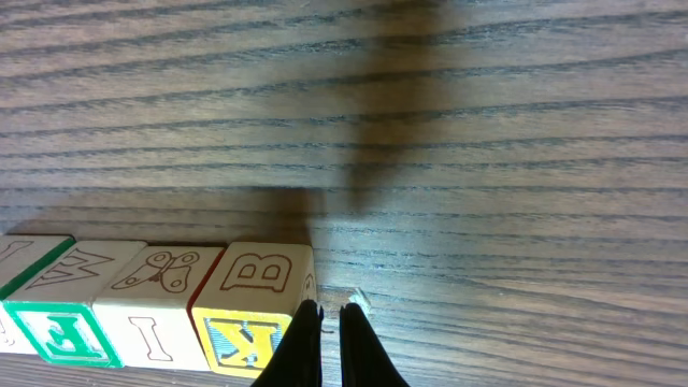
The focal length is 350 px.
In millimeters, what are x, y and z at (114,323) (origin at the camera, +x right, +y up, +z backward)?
(-68, -39, -104)

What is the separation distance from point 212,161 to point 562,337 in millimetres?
138

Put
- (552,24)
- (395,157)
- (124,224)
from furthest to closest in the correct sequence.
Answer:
(124,224)
(395,157)
(552,24)

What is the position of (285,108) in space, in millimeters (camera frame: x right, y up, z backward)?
(-15, 23, -97)

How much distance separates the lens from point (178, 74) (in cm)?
9.5

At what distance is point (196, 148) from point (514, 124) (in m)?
0.091

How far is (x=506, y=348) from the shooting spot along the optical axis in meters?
0.134

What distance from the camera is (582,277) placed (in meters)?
0.114

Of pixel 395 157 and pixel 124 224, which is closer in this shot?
pixel 395 157

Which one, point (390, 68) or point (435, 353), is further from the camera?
point (435, 353)

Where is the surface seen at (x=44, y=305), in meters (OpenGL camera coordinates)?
(-0.089, -0.034, -0.104)

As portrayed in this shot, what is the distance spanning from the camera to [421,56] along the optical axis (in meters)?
0.086

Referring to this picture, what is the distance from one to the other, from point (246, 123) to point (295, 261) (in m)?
0.046

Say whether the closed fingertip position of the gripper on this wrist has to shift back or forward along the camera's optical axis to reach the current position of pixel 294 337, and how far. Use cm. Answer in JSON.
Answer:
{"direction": "back", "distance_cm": 2.3}

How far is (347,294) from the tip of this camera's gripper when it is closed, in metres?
0.034

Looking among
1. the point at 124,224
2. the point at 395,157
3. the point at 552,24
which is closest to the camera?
the point at 552,24

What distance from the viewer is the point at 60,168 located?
0.115m

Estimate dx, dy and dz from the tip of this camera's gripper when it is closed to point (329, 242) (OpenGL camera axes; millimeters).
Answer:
(-4, 18, -23)

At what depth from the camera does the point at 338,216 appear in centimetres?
11.2

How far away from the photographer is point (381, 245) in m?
0.116

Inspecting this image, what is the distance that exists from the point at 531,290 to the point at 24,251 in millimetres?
177

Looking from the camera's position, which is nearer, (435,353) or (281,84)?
(281,84)

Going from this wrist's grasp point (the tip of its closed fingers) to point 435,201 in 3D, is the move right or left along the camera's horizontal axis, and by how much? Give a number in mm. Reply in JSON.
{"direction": "right", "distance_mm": 29}

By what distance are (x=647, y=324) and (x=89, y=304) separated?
0.182 m

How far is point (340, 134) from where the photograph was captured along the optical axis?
99 mm

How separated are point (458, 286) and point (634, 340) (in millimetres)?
68

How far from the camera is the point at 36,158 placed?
114mm
